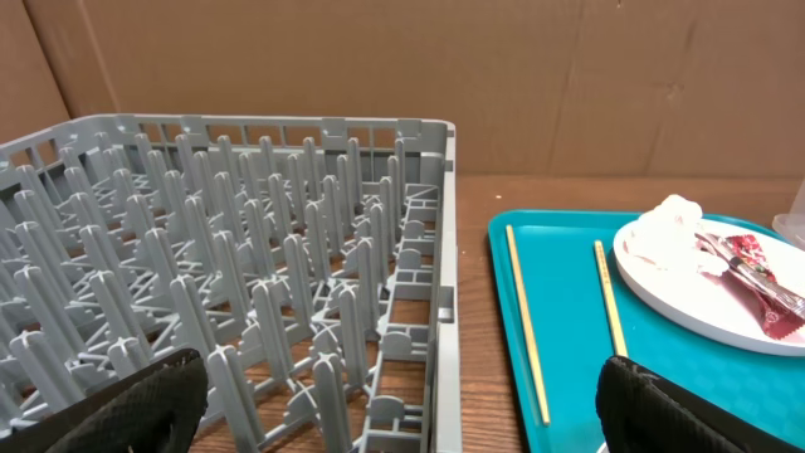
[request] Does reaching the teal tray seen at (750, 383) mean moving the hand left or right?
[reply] right
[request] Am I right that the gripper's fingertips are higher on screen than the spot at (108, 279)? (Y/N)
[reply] N.
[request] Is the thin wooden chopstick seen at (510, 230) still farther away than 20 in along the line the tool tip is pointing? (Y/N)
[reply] N.
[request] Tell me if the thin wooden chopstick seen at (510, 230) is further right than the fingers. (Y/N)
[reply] Y.
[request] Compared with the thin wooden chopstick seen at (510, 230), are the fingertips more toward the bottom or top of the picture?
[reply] Bottom.
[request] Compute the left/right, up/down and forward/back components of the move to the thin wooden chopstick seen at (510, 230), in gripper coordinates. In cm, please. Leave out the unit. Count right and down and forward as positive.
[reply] 11.6, 12.8, 33.0
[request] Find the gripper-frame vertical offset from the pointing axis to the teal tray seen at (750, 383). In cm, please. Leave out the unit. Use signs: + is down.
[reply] 15.0
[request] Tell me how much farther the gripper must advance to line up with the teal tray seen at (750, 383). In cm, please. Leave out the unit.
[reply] 13.6
